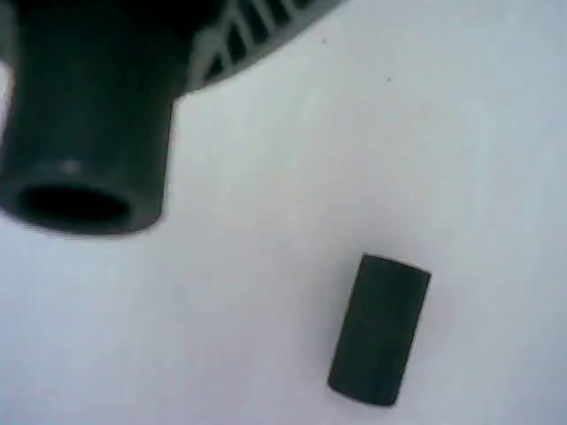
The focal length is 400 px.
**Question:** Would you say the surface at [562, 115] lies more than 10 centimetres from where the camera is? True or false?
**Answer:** true

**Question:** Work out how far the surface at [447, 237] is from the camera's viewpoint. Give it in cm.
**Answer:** 22.4

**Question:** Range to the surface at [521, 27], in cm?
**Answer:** 23.0

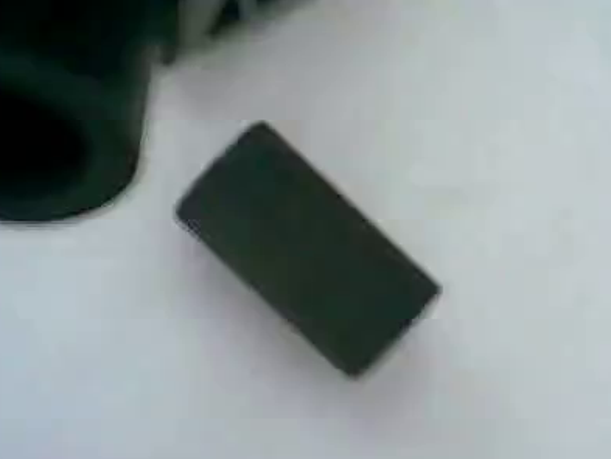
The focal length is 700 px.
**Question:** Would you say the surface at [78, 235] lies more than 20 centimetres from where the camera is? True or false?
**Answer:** true

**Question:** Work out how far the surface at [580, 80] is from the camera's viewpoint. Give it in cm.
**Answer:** 22.9

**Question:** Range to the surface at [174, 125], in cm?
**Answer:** 24.5

